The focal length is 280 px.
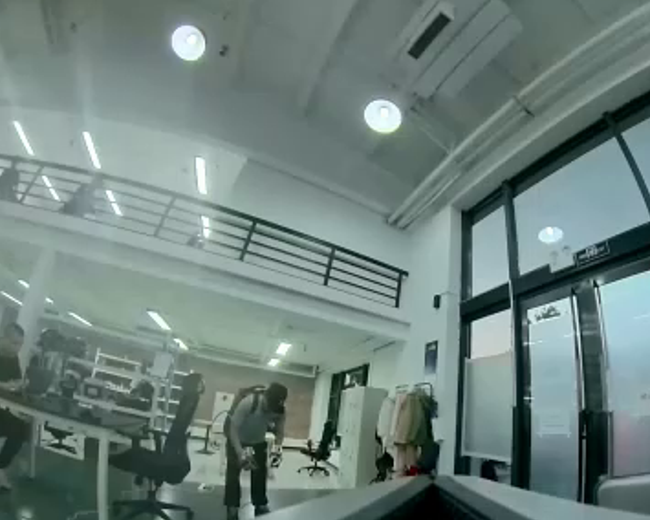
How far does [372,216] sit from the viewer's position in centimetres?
511.2

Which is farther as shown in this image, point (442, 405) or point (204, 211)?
point (204, 211)

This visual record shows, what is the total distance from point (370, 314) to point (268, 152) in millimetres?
3071

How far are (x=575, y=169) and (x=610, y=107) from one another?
86.6 centimetres

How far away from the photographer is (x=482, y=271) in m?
3.29

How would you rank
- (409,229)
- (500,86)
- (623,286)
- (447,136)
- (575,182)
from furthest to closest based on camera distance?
1. (409,229)
2. (447,136)
3. (500,86)
4. (575,182)
5. (623,286)

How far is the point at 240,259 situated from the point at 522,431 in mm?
4028

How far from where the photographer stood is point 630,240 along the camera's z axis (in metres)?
1.42

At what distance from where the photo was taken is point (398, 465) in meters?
2.50

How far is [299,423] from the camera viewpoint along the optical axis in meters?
6.27

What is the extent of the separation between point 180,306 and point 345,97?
13.348ft

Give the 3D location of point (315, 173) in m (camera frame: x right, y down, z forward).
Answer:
(-0.187, -1.455, 4.901)

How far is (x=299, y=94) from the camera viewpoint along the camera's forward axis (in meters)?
4.69

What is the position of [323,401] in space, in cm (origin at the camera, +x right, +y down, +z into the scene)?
(-21.7, 351.6, 651.9)

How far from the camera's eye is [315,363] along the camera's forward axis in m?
6.94

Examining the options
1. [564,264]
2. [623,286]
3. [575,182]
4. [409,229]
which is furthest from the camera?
[409,229]

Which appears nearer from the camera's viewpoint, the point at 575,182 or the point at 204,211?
the point at 575,182

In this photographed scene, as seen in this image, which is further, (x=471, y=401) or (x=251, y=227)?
(x=251, y=227)

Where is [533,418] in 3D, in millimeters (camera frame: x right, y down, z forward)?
(1831, 1391, 1706)

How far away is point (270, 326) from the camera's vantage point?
493.7 centimetres

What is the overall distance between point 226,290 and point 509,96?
4.41 metres

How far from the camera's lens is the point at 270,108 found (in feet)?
15.93

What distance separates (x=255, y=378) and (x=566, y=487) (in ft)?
22.42
